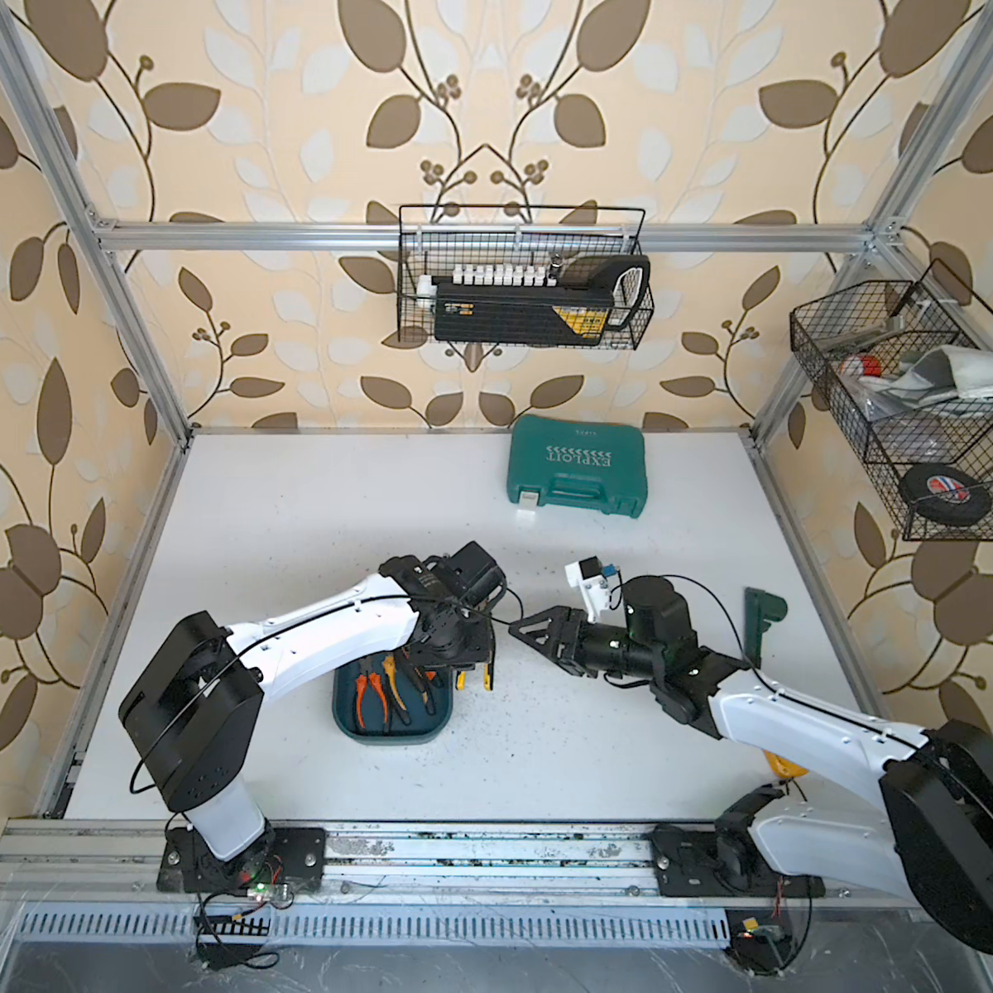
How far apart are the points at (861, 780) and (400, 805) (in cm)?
53.0
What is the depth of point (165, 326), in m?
1.093
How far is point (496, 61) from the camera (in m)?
0.774
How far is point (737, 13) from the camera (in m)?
0.740
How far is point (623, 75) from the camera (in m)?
0.788
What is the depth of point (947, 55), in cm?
77.2
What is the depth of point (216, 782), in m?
0.470
